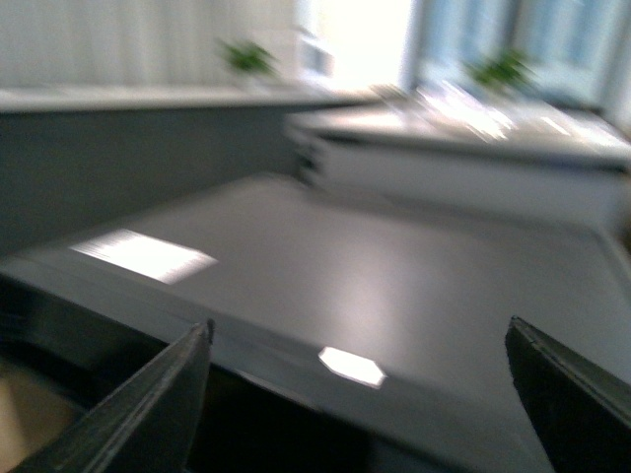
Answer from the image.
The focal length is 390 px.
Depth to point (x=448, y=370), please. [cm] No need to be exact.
30 cm
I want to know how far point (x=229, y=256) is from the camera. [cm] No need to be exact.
48 cm
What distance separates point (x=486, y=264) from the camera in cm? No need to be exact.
50 cm
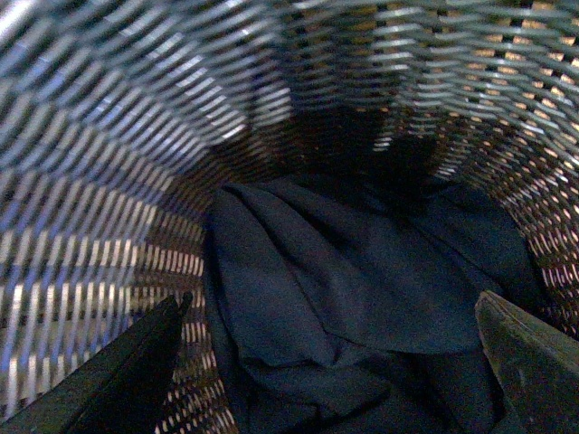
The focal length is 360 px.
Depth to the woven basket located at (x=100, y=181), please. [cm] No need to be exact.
20 cm
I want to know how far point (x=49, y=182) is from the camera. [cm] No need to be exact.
17 cm
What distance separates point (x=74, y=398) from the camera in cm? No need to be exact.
6 cm
